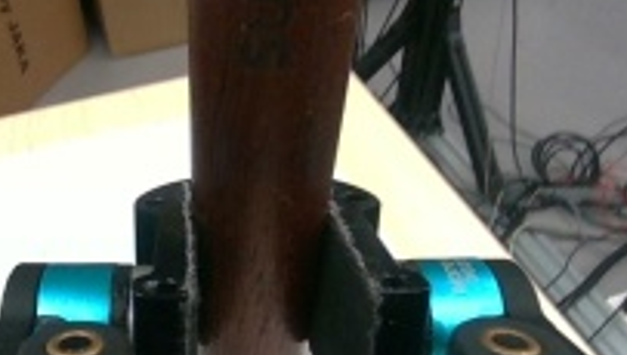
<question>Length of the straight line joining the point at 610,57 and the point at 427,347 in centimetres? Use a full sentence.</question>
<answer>The straight-line distance between the point at 610,57 and the point at 427,347 is 211.1 cm.</answer>
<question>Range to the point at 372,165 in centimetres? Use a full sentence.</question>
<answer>The depth at the point at 372,165 is 63.8 cm.</answer>
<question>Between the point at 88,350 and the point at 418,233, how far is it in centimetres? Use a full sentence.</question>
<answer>The actual distance between the point at 418,233 and the point at 88,350 is close to 51.8 cm.</answer>
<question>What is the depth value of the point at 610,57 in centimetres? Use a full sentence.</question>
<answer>As far as I can tell, the point at 610,57 is 201.6 cm from the camera.</answer>
